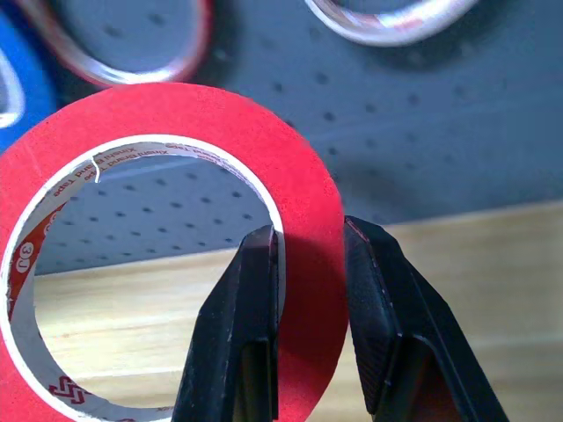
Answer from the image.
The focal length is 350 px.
Q1. For this image, determine the depth of pixel [120, 406]. Use a full sentence.
A1. In this image, the depth of pixel [120, 406] is roughly 10.0 cm.

Q2. For this image, determine the depth of pixel [120, 60]. Use a full sentence.
A2. In this image, the depth of pixel [120, 60] is roughly 18.4 cm.

Q3. For this image, determine the depth of pixel [167, 214]. Use a full sentence.
A3. In this image, the depth of pixel [167, 214] is roughly 29.9 cm.

Q4. For this image, determine the depth of pixel [430, 149]. Use a full sentence.
A4. In this image, the depth of pixel [430, 149] is roughly 24.0 cm.

Q5. For this image, determine the depth of pixel [177, 275]. Use a full sentence.
A5. In this image, the depth of pixel [177, 275] is roughly 29.5 cm.

Q6. For this image, determine the depth of pixel [86, 345]. Use a full sentence.
A6. In this image, the depth of pixel [86, 345] is roughly 27.9 cm.

